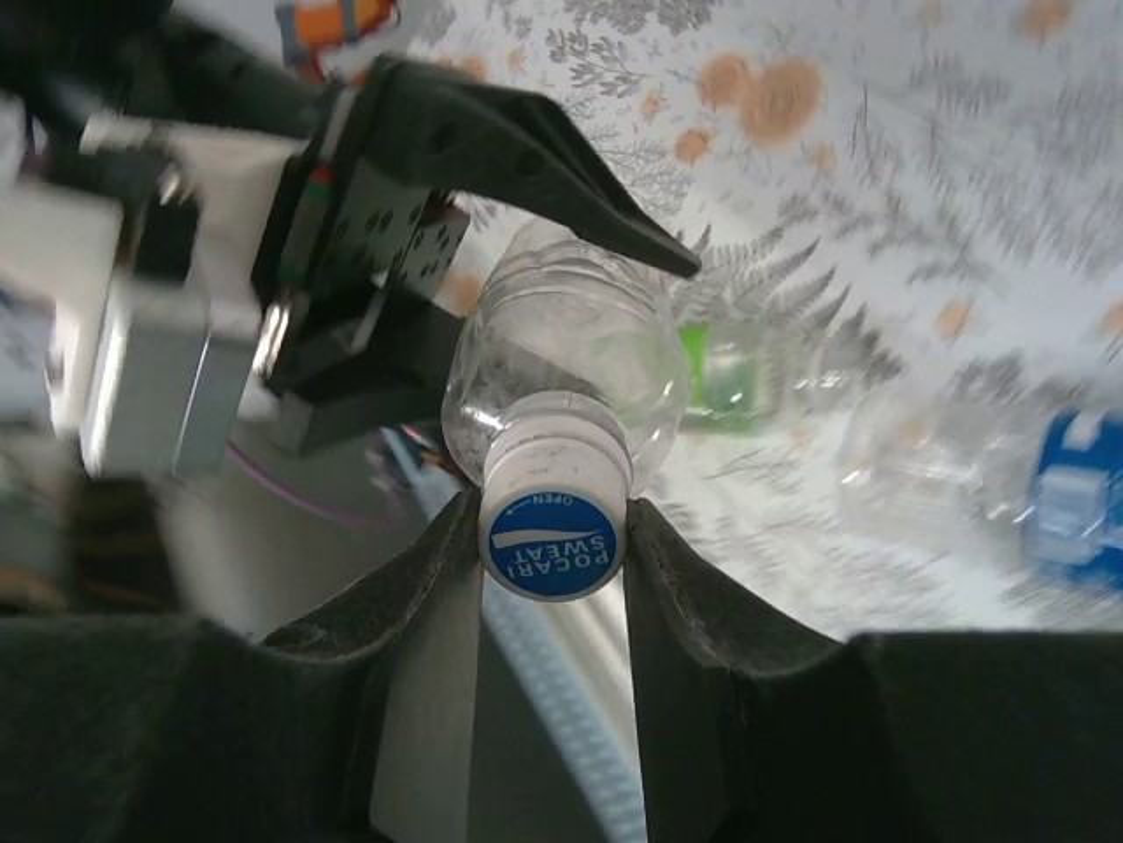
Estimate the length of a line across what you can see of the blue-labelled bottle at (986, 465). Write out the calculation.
True size ~ 6.5 cm
Edge pixels: (977, 550), (994, 403)
Size in pixels = sqrt((994 - 977)**2 + (550 - 403)**2) = 148 px
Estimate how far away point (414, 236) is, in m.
0.21
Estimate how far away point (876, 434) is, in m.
0.34
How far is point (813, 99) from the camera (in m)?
0.36
